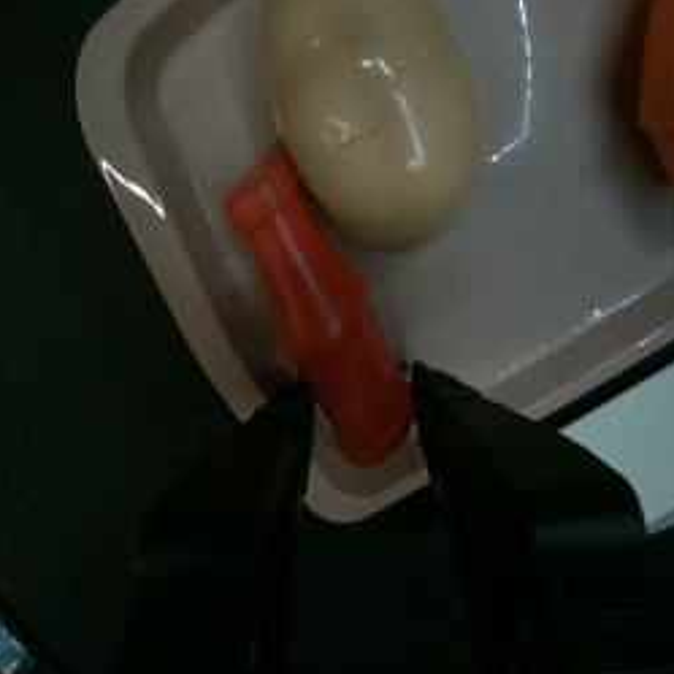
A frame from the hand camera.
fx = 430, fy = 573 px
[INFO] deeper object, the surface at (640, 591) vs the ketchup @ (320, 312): the ketchup @ (320, 312)
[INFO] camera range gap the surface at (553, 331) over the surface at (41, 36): 1.6 inches
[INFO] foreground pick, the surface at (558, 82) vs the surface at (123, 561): the surface at (558, 82)
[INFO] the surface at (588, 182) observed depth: 5.8 inches
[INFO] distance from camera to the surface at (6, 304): 5.9 inches
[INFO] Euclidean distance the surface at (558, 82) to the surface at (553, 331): 2.7 inches
